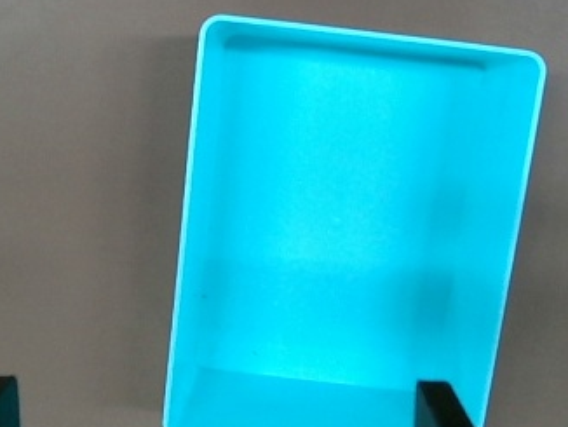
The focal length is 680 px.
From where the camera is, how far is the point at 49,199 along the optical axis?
58.8cm

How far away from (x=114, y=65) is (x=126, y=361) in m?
0.27

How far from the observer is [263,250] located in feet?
1.96

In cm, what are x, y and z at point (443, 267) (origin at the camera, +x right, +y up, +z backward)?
(13.9, -4.6, -60.2)

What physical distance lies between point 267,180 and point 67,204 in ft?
0.58

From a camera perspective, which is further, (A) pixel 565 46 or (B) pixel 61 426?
(B) pixel 61 426

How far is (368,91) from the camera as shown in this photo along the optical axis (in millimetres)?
568

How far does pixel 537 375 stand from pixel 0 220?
0.50 metres

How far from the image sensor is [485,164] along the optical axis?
0.56 m

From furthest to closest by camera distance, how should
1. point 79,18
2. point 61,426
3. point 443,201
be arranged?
point 61,426 > point 443,201 > point 79,18

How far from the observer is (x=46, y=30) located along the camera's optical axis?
0.56 meters

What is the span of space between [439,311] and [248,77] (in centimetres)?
26.6

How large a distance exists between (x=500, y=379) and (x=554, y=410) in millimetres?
60

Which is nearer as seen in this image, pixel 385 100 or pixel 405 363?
pixel 385 100

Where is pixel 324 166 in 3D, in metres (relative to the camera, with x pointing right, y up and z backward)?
(0.035, 0.041, -0.582)

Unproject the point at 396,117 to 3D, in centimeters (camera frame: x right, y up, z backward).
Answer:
(9.6, 8.2, -57.3)

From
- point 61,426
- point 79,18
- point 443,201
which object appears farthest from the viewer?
point 61,426

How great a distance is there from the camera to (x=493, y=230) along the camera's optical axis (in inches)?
20.74

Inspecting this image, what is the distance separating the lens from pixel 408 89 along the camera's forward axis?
0.57m

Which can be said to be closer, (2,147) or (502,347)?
(2,147)

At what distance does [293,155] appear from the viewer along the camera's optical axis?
1.901ft

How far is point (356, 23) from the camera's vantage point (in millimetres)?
556

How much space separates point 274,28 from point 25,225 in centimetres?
29.1
